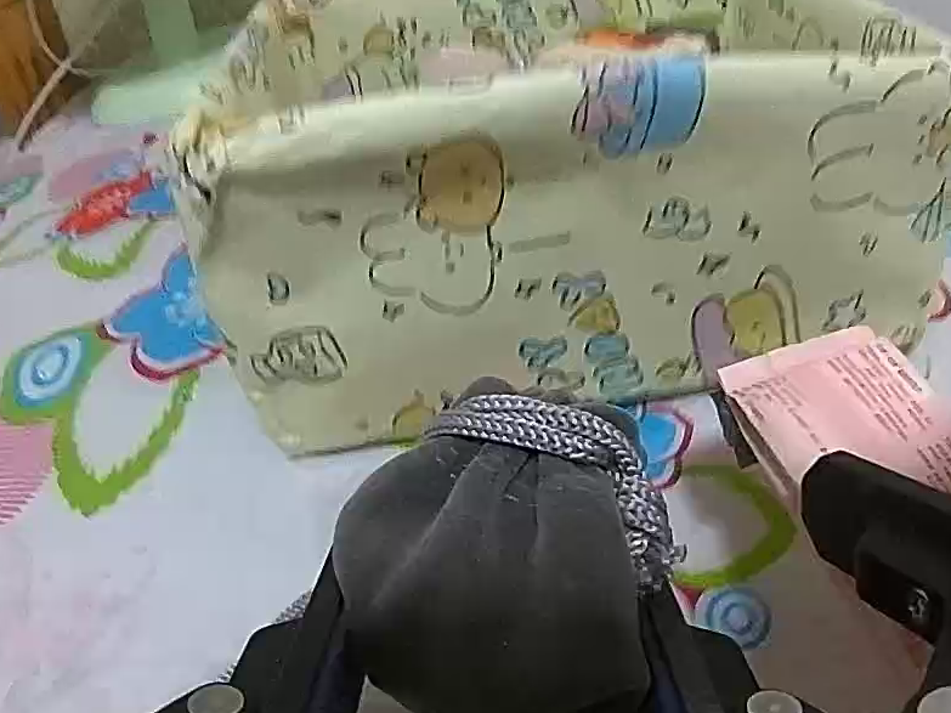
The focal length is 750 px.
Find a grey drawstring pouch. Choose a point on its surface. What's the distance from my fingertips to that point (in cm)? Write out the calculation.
Where the fingertips would meet: pixel (486, 565), depth ≈ 13.1 cm
Grey drawstring pouch: pixel (496, 554), depth ≈ 9.7 cm
Forward = object depth − fingertip depth = 9.7 − 13.1 = -3.4 cm
Right of the fingertips ≈ 0.1 cm
Down from the fingertips ≈ -1.0 cm
Distance = √(forward² + right² + down²) = √((-3.4)² + 0.1² + (-1.0)²) = 3.5 cm
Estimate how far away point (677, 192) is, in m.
0.154
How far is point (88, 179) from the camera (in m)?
0.398
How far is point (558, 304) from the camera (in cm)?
17.1
